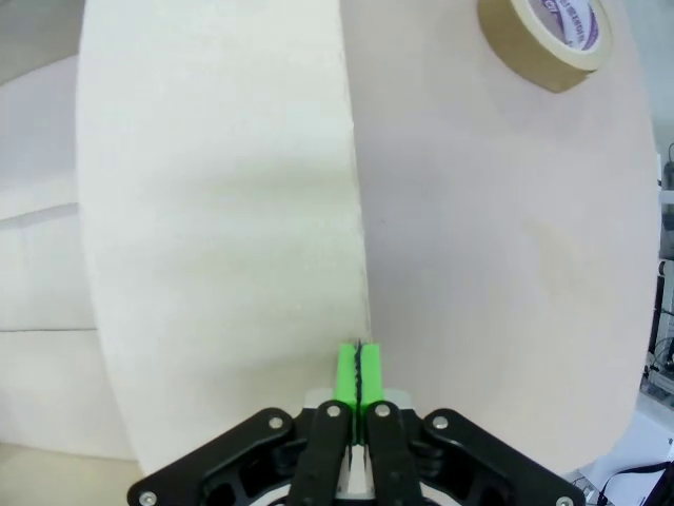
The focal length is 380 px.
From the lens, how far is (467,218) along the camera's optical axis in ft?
0.88

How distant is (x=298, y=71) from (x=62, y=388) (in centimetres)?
30.8

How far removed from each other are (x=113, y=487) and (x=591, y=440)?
47.8cm

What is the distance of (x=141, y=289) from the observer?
0.474ft

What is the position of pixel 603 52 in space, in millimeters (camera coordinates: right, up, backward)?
(214, 169, -212)

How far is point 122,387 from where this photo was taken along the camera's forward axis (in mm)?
152

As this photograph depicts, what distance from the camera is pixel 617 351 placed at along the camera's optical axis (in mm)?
307

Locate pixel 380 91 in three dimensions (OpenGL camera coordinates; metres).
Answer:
(0.031, 0.123, -0.250)

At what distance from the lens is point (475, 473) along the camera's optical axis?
8.2 centimetres

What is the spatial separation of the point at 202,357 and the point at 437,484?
101 millimetres

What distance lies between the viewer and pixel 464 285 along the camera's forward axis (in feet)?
0.91

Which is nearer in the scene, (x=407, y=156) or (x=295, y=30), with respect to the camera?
(x=295, y=30)

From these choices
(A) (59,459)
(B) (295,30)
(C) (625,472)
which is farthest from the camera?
(C) (625,472)

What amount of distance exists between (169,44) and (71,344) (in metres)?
0.24

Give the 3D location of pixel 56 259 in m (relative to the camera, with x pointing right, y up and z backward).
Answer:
(-0.218, 0.002, -0.234)

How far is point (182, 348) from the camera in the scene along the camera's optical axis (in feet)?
0.47

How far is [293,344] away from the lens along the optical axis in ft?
0.48

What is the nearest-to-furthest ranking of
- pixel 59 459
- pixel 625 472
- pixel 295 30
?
pixel 295 30 < pixel 59 459 < pixel 625 472

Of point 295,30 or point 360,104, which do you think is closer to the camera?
point 295,30

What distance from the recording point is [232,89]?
13.1cm

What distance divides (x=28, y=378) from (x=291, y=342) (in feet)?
0.93

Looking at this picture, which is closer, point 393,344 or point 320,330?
point 320,330
